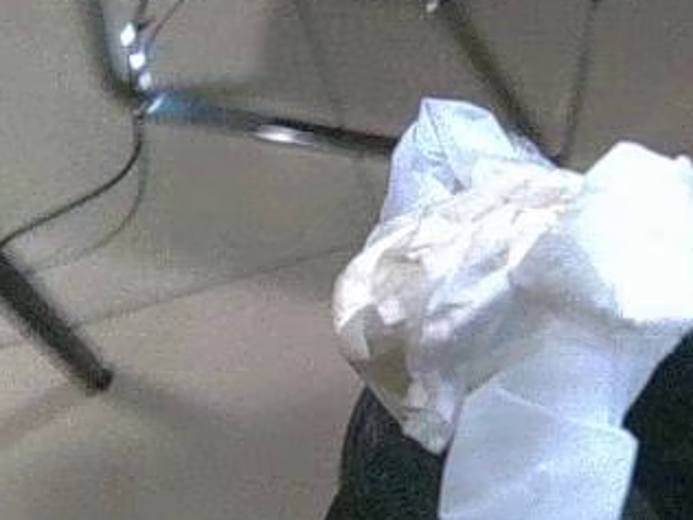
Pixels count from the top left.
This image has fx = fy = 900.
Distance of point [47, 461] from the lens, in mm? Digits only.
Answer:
735
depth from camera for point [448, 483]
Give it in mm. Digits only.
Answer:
65
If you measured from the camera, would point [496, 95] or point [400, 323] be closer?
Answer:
point [400, 323]
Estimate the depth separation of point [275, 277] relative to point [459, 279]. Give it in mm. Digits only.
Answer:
736
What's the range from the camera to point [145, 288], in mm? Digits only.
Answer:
809
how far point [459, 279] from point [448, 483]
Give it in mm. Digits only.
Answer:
16
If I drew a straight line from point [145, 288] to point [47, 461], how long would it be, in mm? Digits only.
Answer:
173
